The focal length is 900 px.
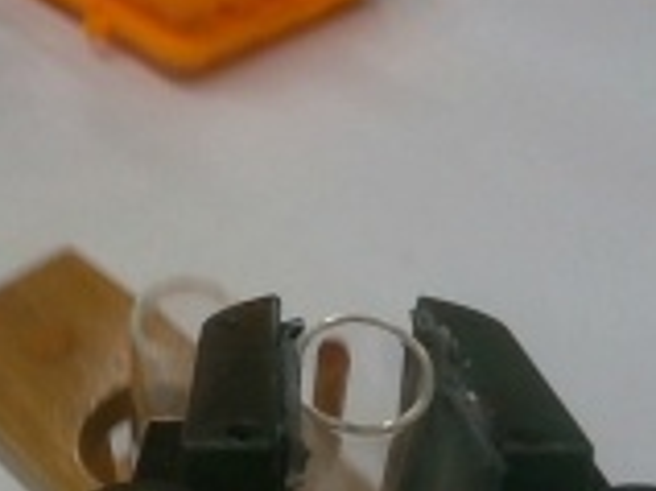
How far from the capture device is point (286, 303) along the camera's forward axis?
0.906ft

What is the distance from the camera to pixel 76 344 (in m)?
0.144

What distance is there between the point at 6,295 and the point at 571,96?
10.90 inches

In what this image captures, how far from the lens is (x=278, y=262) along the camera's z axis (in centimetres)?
29.0

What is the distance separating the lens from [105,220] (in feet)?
0.988

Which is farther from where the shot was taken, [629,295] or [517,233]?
[517,233]

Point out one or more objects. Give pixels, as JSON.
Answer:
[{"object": "open glass tube", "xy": [361, 427]}]

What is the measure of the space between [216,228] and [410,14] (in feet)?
0.565

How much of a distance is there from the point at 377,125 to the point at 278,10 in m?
0.068

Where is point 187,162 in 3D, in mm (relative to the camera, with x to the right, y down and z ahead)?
(-52, -30, 327)

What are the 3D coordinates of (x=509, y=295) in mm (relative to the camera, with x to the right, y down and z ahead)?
(55, 16, 283)

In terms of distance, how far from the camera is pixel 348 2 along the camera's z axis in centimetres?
42.8

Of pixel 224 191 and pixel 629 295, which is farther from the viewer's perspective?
pixel 224 191

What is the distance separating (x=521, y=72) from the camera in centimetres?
38.5

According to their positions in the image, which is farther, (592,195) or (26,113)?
(26,113)

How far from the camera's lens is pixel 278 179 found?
1.059 feet

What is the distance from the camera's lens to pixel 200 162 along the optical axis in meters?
0.328
